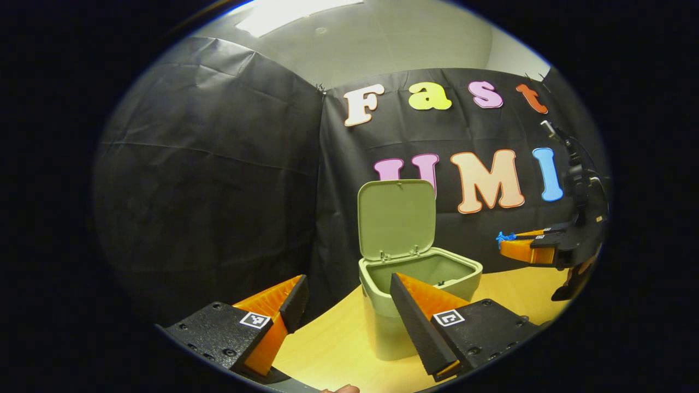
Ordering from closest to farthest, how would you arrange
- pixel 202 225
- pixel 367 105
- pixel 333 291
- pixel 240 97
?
pixel 202 225, pixel 240 97, pixel 367 105, pixel 333 291

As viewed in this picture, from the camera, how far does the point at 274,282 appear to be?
60.0 centimetres

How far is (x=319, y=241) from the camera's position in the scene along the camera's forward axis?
1.00 meters

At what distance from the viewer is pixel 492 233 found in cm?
55.9

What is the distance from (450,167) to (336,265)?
87.2 cm

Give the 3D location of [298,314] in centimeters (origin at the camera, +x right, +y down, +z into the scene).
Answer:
(-3.8, 9.8, 9.7)

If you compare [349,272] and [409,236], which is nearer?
[409,236]

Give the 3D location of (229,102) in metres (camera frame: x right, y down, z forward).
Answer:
(-0.419, -0.381, 0.403)

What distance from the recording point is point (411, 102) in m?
0.75

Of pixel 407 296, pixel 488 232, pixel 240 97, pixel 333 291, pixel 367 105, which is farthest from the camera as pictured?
pixel 333 291

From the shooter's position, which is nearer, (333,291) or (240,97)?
(240,97)

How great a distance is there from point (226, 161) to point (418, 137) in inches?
31.71

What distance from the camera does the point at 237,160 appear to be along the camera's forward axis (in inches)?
18.95

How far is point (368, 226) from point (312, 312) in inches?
34.96

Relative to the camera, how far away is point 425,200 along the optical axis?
38.4 cm

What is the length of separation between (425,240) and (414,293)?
33.2 centimetres

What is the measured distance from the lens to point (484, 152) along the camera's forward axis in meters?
0.58

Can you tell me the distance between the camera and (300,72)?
826 millimetres

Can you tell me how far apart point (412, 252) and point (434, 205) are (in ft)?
0.47

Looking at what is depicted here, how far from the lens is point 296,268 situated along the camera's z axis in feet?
2.46

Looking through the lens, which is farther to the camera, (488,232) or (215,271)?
(488,232)

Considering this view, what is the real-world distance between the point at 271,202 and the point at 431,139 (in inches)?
30.46

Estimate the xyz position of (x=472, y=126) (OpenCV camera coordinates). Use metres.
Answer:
(0.586, -0.388, 0.599)
